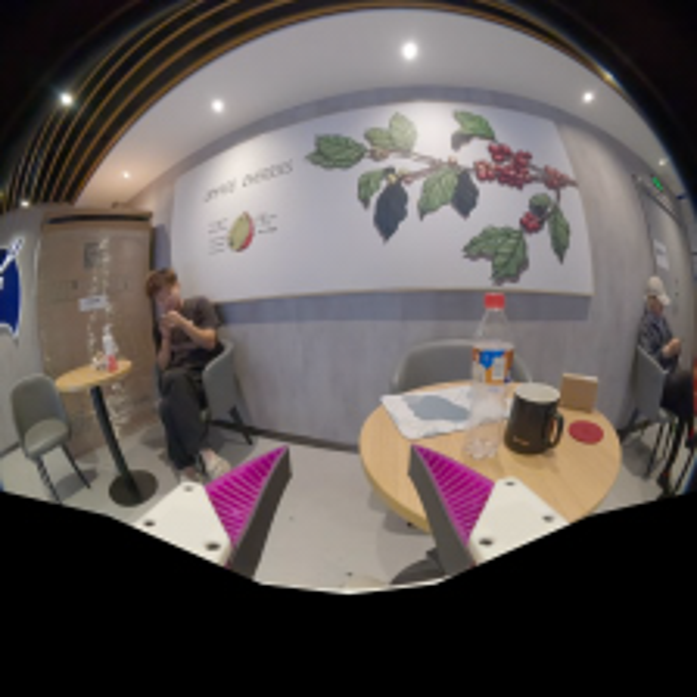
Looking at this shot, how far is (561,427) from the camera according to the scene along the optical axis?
30.9 centimetres

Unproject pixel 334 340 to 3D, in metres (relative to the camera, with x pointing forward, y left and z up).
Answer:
(1.635, 0.085, 0.038)

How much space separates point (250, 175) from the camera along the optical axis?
1.49 metres

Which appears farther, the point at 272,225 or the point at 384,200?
the point at 272,225

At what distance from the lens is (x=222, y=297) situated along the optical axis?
174.5 cm

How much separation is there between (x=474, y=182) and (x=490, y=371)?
1.33 metres

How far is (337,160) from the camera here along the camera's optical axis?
132.9 centimetres

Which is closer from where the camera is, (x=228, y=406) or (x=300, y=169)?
(x=300, y=169)

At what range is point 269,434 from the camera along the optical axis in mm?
1961

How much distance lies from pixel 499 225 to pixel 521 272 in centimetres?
27.5

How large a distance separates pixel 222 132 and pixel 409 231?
1.70 m

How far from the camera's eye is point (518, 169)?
1.05 metres

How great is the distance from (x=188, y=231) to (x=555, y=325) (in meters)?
2.61

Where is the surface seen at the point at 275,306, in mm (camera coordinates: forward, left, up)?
(1696, 470, 261)

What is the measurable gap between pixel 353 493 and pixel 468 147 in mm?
2051

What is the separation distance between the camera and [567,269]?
110.1 centimetres

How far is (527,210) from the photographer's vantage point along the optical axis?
3.613 feet

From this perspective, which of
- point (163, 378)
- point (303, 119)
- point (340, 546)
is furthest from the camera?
point (303, 119)

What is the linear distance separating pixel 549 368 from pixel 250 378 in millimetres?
1999

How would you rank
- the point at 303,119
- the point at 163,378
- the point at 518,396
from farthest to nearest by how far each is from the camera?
1. the point at 303,119
2. the point at 163,378
3. the point at 518,396

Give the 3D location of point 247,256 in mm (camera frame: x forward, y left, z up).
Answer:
(1623, 660, 589)

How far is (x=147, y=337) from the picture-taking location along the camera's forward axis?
6.248 feet
